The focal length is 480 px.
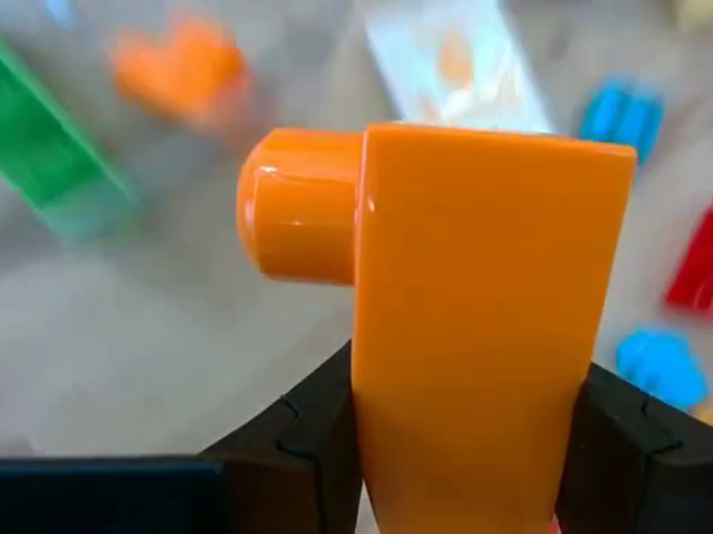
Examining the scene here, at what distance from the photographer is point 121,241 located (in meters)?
0.244

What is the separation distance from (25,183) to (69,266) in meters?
0.054

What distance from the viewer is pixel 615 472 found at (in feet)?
0.206

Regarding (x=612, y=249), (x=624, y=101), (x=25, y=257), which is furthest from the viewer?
(x=25, y=257)

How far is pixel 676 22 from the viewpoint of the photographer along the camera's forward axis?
241 millimetres

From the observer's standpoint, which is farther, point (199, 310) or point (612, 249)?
point (199, 310)

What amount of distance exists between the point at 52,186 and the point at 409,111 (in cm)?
15.1

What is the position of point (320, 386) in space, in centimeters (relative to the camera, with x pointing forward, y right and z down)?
(8.0, -0.6, 2.0)

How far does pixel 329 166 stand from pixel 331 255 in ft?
0.050

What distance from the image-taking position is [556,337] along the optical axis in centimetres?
7.3

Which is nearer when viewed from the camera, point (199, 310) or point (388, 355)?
point (388, 355)

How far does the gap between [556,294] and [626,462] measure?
2.5 centimetres

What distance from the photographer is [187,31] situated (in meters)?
0.198

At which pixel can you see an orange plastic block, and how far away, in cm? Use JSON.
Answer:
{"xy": [470, 297], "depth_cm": 7.2}

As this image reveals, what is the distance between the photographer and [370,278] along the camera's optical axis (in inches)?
2.93

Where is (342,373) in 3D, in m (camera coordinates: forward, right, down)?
(0.086, -0.002, 0.019)

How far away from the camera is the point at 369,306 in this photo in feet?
0.249

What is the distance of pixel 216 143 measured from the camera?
243 mm
